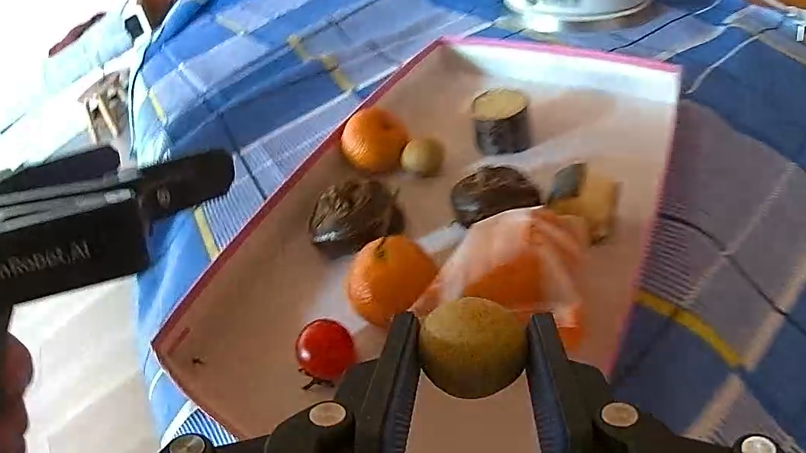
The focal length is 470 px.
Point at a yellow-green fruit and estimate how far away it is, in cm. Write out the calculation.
Position in the image: (471, 343)
Edge pixels: (473, 297), (473, 398)
Size in the image = 398 - 297 = 101 px
True size ≈ 2.5 cm
Distance from the camera = focal length · true size / size in the image = 470 · 2.5 / 101 = 11.6 cm
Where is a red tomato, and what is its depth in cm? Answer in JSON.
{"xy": [322, 347], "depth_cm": 17.9}
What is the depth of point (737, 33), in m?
0.369
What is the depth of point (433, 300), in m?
0.175
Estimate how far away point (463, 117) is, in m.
0.320
